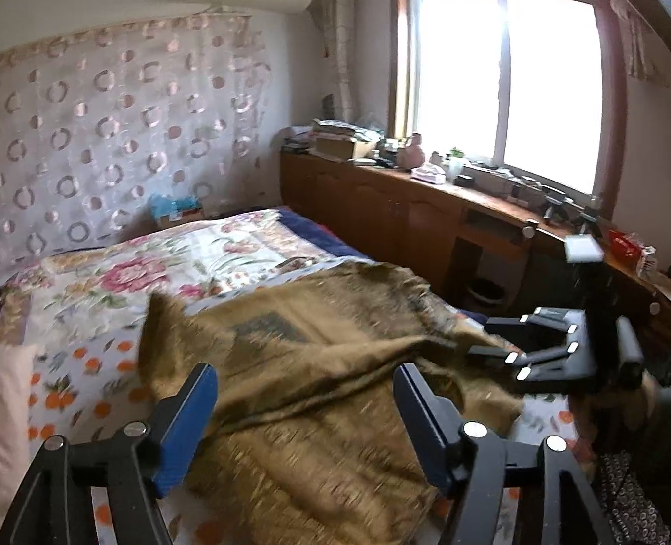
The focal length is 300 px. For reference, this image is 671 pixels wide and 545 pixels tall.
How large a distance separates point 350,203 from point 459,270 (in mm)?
754

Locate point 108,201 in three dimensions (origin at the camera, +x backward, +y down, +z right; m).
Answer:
(-1.484, -0.477, -1.390)

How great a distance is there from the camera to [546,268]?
113.0 centimetres

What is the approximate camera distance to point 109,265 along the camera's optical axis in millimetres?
975

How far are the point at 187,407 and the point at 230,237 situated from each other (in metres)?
1.26

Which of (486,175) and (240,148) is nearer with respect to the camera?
(486,175)

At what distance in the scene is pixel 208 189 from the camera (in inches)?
75.74

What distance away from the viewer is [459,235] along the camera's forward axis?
137.9 centimetres

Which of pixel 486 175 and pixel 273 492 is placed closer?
pixel 273 492

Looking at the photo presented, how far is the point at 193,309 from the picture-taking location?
0.38 metres

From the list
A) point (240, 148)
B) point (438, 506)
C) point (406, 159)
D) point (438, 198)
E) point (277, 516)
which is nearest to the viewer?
point (277, 516)

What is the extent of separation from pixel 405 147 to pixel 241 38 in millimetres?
1336

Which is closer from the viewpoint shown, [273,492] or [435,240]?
[273,492]

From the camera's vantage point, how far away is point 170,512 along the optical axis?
14.9 centimetres

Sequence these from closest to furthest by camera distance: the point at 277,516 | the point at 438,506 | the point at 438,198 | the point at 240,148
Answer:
1. the point at 277,516
2. the point at 438,506
3. the point at 438,198
4. the point at 240,148

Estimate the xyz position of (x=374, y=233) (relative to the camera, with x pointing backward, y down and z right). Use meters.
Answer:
(-1.758, -0.229, 0.225)

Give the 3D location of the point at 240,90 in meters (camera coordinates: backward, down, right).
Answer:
(-1.749, -1.262, -0.611)

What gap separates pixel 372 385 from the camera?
271 millimetres

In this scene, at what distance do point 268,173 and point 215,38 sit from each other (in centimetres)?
111.2

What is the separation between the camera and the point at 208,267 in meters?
1.02

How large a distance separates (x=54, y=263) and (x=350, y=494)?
4.707 ft

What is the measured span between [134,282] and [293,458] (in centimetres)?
96.4

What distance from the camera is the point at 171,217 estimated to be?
1649mm
